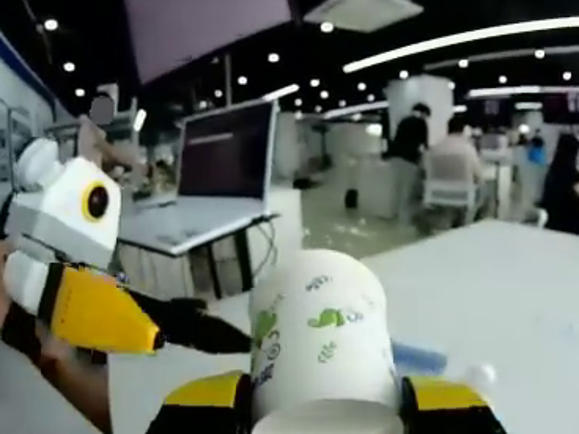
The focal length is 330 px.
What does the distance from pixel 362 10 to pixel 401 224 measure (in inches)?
97.89

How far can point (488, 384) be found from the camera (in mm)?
261

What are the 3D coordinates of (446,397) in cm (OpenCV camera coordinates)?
(4.6, 5.4, 8.1)

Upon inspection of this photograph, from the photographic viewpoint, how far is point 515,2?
256.0 cm

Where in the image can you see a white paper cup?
[321, 348]

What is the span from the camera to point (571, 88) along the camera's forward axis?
1987 millimetres

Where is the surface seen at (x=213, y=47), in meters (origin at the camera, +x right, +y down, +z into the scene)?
(-0.172, -0.365, 0.646)

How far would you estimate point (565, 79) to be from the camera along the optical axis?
364.5cm

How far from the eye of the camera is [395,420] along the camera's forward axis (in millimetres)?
85

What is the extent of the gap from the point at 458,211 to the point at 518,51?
325.7 cm

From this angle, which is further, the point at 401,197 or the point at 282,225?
the point at 401,197

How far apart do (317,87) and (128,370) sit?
5580 mm

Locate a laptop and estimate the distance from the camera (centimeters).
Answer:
[216,173], 78.2 centimeters

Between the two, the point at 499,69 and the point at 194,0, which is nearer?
the point at 194,0

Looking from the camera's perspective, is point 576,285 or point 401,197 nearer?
point 576,285

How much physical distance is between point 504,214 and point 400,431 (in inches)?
152.08

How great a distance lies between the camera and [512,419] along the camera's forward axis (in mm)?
232

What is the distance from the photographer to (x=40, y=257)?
14.6cm

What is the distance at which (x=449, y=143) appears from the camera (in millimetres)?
2758
